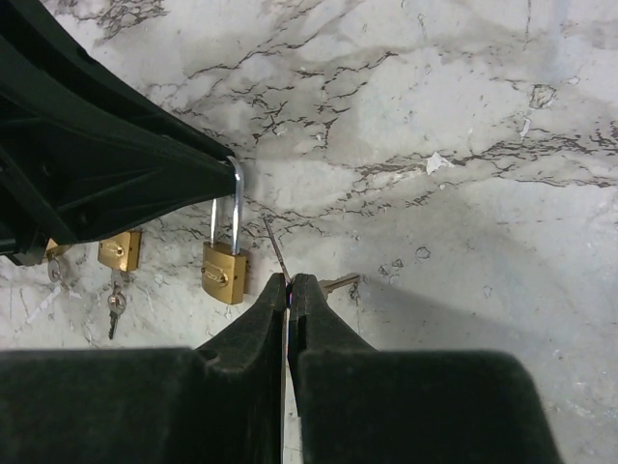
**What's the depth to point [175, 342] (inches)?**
About 9.2 in.

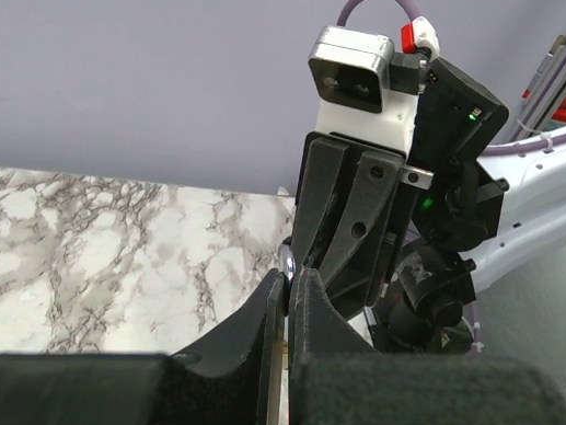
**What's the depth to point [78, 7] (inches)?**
About 20.8 in.

